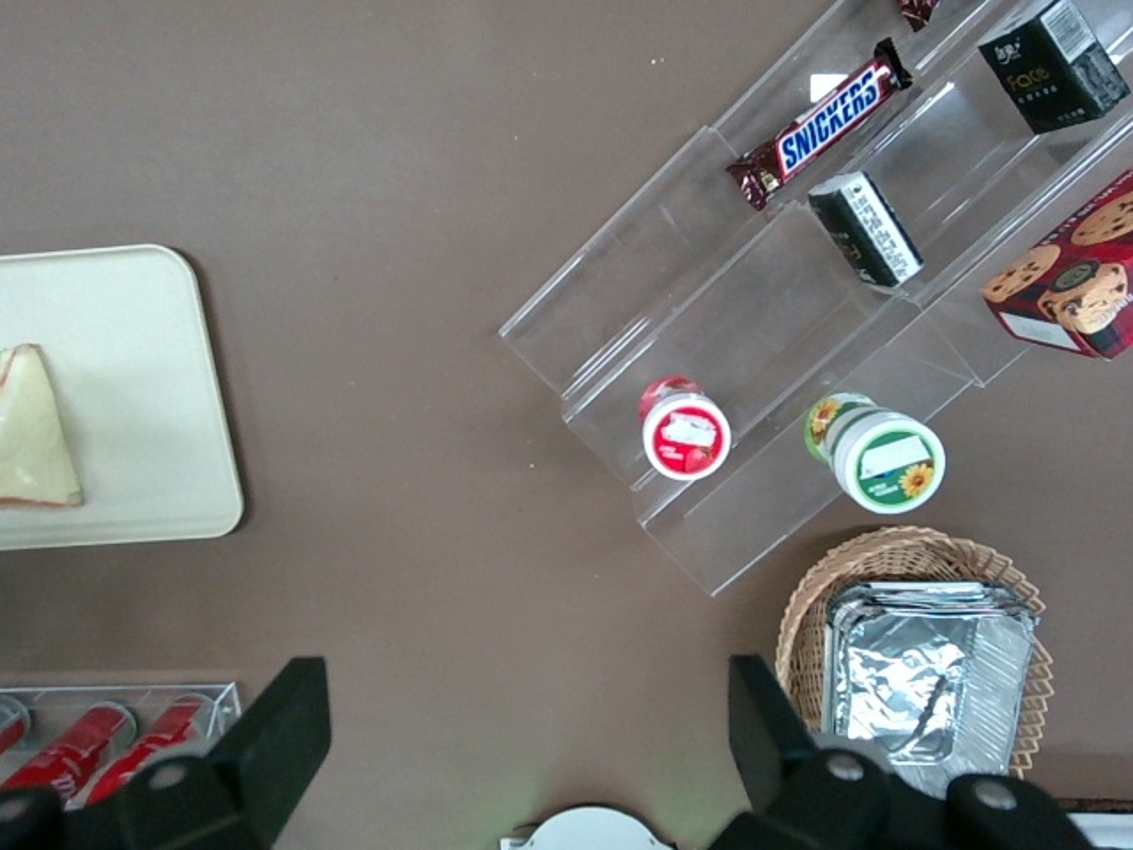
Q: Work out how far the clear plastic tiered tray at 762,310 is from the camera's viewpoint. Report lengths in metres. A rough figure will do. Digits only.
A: 0.58
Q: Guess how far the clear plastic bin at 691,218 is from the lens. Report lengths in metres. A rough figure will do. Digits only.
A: 0.56
